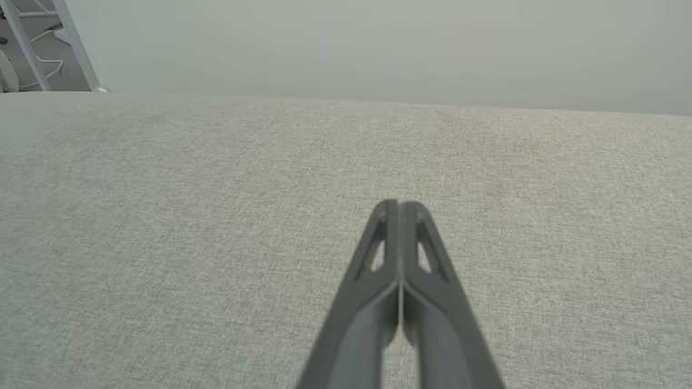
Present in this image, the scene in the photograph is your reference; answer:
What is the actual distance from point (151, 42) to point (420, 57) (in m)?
0.38

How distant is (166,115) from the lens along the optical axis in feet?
1.45

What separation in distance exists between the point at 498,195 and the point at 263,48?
1.424 feet

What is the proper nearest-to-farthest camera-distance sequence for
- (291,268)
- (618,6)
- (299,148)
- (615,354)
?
(615,354)
(291,268)
(299,148)
(618,6)

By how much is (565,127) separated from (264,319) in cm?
29.7

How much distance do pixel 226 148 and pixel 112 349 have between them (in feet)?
0.60

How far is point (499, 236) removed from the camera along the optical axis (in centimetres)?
26.9

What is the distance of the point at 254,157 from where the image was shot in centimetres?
36.1

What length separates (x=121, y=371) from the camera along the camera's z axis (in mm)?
226

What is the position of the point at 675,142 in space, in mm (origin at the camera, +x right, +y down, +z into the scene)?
(276, -43, 348)

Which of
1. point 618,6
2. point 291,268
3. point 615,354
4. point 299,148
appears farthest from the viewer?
point 618,6

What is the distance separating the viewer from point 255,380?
21.5cm

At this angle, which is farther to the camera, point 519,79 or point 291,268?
point 519,79

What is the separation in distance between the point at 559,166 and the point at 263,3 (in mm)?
435

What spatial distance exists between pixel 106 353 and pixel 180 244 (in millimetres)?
75

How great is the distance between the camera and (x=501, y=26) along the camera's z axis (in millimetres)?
530

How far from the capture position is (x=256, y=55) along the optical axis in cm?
62.5

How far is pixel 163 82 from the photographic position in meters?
0.68

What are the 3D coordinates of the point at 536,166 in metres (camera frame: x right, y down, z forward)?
(0.144, -0.021, 0.326)

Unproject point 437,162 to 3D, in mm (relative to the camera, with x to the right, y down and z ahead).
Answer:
(70, -25, 338)

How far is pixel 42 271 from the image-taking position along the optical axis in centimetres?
28.4

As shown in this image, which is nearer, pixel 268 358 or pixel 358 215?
pixel 268 358

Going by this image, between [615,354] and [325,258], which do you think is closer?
[615,354]
